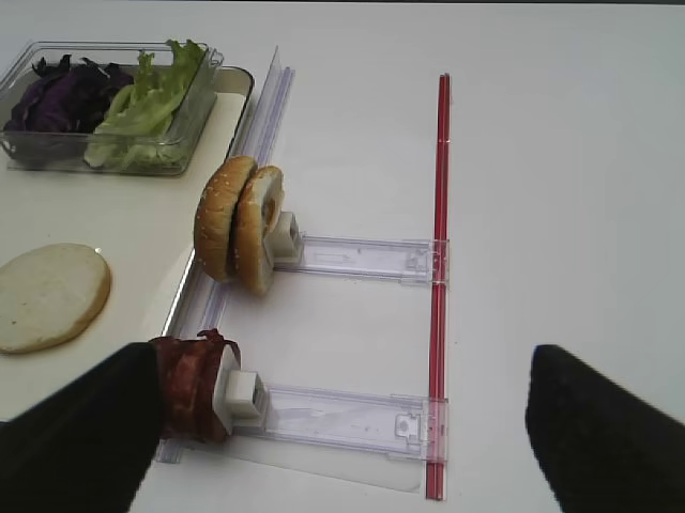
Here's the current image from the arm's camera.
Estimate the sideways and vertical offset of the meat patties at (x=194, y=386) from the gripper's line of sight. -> Left by 7.3 cm, down by 8.7 cm
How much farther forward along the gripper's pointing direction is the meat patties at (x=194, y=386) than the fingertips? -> Roughly 11.4 cm
